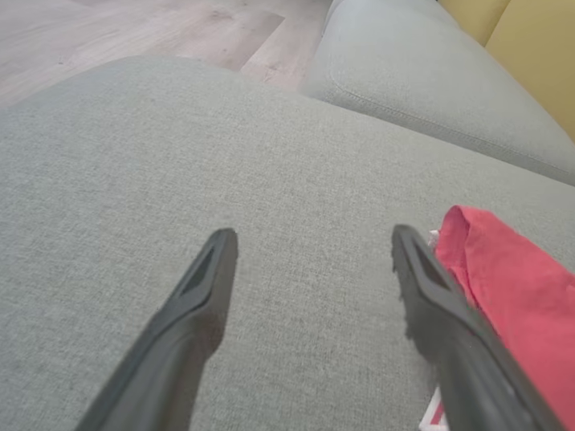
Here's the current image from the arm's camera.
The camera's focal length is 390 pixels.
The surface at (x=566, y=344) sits 8.0 inches from the camera.
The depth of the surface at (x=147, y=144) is 12.1 inches.
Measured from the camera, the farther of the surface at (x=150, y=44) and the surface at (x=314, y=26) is the surface at (x=314, y=26).
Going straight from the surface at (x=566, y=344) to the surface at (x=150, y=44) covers 60.8 inches.
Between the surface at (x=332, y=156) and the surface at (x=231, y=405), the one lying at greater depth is the surface at (x=332, y=156).
